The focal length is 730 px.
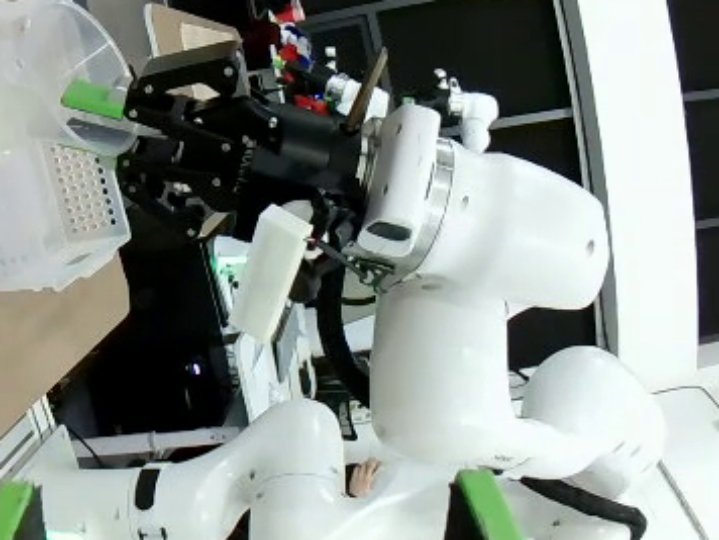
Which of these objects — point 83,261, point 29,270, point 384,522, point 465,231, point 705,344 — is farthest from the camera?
point 705,344

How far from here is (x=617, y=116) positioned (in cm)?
435.7

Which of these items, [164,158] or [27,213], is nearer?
[164,158]

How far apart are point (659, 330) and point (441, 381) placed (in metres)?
4.635

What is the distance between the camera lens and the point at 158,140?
42.2cm

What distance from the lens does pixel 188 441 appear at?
6.846ft

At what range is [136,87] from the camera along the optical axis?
1.268ft

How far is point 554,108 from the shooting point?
4672 mm

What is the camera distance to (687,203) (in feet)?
14.628

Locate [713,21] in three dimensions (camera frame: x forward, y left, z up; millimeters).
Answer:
(4225, -2355, 1601)

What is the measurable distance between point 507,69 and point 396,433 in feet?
14.677

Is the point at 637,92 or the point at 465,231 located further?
the point at 637,92

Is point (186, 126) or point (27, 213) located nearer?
point (186, 126)

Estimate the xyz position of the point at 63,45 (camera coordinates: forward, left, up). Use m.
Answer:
(0.724, 0.315, 0.248)

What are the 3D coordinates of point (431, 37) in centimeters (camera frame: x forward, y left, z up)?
(459.2, -49.2, 149.9)

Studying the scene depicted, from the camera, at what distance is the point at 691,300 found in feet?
15.101

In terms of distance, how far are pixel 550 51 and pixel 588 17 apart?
1.348 feet

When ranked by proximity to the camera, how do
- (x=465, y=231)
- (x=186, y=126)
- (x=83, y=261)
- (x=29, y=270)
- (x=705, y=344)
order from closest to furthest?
(x=186, y=126)
(x=465, y=231)
(x=29, y=270)
(x=83, y=261)
(x=705, y=344)

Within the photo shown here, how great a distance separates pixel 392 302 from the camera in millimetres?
492

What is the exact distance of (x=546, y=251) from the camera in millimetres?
449

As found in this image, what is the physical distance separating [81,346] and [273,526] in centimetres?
29.4

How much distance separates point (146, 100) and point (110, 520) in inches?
22.39

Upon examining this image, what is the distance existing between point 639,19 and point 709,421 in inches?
97.91
